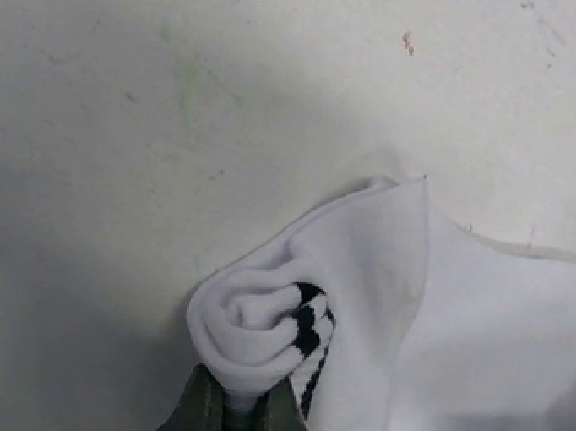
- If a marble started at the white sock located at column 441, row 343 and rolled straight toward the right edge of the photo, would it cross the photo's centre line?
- no
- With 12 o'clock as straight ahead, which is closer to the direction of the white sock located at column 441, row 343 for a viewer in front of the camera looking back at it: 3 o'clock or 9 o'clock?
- 9 o'clock
